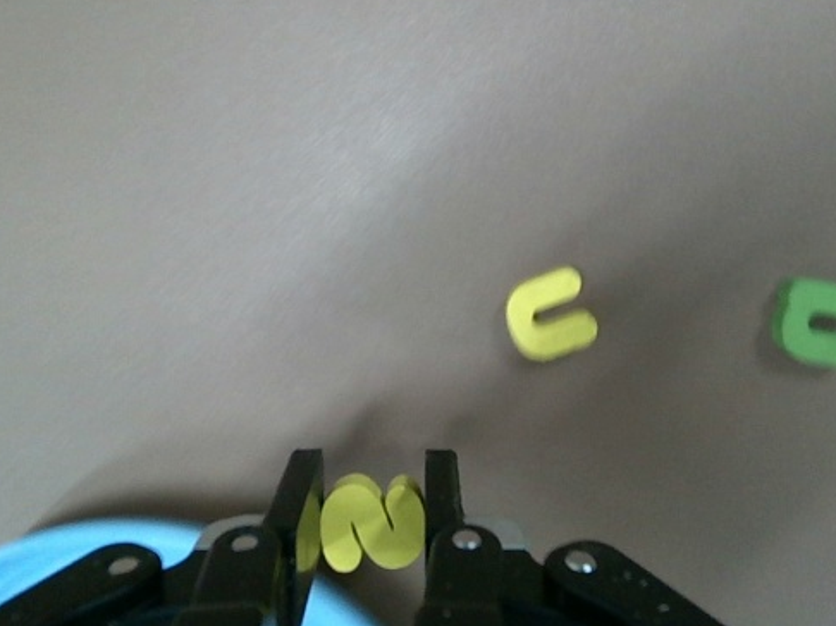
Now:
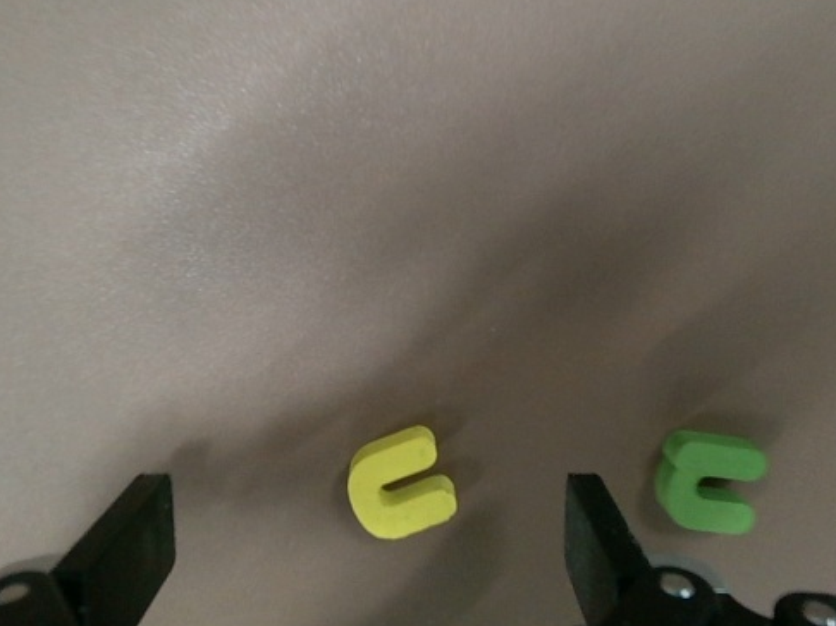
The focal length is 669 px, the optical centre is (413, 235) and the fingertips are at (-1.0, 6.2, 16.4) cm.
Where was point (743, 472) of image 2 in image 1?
out of view
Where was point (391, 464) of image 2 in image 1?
[542, 293]
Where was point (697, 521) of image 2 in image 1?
[809, 355]
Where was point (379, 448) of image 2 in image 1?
[533, 281]
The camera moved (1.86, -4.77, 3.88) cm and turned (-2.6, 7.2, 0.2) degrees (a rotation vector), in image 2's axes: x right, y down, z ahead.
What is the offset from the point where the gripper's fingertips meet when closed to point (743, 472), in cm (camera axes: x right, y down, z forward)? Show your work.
Match in image 1: out of view, so can't triangulate
Estimated depth ≈ 16.6 cm
Right of the camera = (x - centre x) × depth / focal length = (743 - 413) × 16.6 / 669 = 8.2 cm
Down from the camera = (y - centre y) × depth / focal length = (472 - 235) × 16.6 / 669 = 5.9 cm
Offset = (right, down, depth) - fingertips = (8.2, 5.9, 16.6) - (-1.0, 6.2, 16.4) = (9.2, -0.3, 0.2) cm
Between the fingers? no
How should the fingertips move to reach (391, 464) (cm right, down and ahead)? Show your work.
Match in image 1: (542, 293)
Lens distortion: small
With the camera's turn undone = (542, 293) rotated by (2.6, -7.2, -0.2) degrees = (456, 261)
Shift in y = 261 - 464 = -203 px
Pixels from centre = 261 - 235 = 26 px
Depth = (focal length × move down - pixels from centre × move ahead) / shift = (669 × (-4.77) - 26 × 3.88) / (-203) = (-3191.13 - 100.88) / (-203) = -3292.01 / (-203) = 16.2 cm
Right of the camera = (x - centre x) × depth / focal length = (391 - 413) × 16.2 / 669 = -0.5 cm
Down from the camera = (y - centre y) × depth / focal length = (464 - 235) × 16.2 / 669 = 5.5 cm
Offset = (right, down, depth) - fingertips = (-0.5, 5.5, 16.2) - (-1.0, 6.2, 16.4) = (0.5, -0.7, -0.2) cm
Between the fingers? yes
